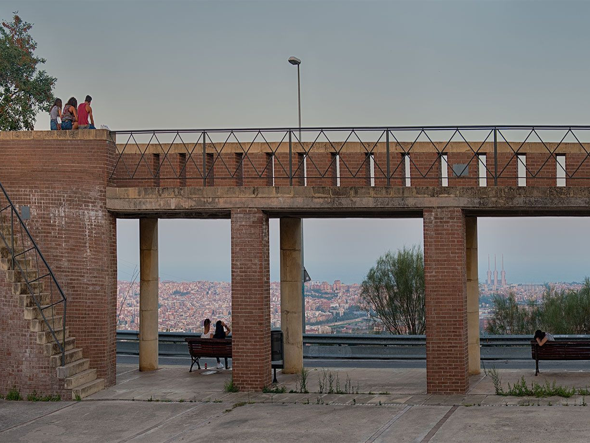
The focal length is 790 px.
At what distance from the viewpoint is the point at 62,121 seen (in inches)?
689

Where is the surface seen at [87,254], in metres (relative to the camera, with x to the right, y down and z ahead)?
(-4.50, 0.72, 17.08)

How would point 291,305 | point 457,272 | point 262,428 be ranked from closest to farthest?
point 262,428
point 457,272
point 291,305

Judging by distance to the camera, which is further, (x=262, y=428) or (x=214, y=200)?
(x=214, y=200)

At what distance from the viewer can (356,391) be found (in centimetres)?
1630

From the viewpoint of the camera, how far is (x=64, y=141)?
17.0m

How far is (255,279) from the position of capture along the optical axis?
16.6m

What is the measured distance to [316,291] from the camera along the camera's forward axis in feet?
214

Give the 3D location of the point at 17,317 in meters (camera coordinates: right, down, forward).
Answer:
(-5.66, 1.97, 16.07)

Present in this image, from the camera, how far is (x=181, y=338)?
2389 cm

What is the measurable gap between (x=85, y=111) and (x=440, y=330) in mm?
9199

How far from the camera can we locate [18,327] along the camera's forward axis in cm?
1606

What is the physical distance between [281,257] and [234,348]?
3382mm

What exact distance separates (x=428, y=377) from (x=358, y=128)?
538 centimetres

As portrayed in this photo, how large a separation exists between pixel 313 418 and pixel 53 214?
7.30 m

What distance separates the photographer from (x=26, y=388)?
16.0m

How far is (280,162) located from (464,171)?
4009mm

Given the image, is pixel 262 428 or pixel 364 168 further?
pixel 364 168

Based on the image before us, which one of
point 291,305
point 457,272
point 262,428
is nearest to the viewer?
point 262,428

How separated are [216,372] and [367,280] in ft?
46.1

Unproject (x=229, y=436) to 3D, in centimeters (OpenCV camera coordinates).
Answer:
(-105, 347, 1276)

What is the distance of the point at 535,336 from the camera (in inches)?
690

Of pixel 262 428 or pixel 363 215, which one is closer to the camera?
pixel 262 428
